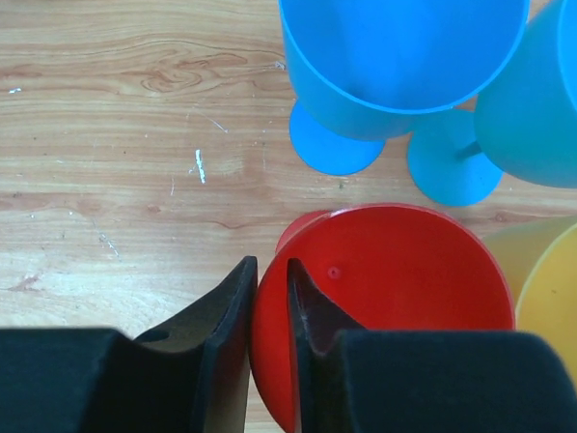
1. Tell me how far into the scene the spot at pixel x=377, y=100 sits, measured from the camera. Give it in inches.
8.6 in
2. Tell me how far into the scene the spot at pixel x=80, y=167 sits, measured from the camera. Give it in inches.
11.2 in
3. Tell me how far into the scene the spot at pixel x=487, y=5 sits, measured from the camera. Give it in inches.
5.3 in
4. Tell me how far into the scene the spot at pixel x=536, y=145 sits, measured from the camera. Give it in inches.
5.7 in
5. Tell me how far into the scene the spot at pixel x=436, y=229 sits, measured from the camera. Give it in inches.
5.1 in
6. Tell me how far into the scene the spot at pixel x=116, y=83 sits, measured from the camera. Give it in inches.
11.4 in
